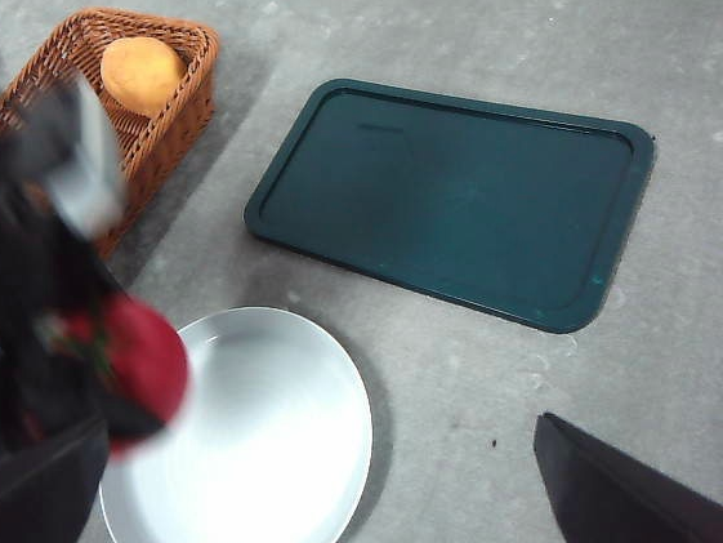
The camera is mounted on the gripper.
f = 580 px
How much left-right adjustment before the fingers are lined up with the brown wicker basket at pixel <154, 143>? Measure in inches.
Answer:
left: 5.1
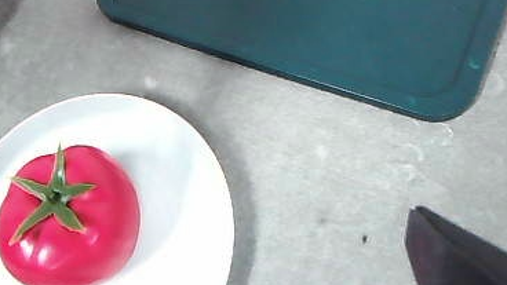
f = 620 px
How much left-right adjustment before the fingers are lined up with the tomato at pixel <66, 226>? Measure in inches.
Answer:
left: 2.3
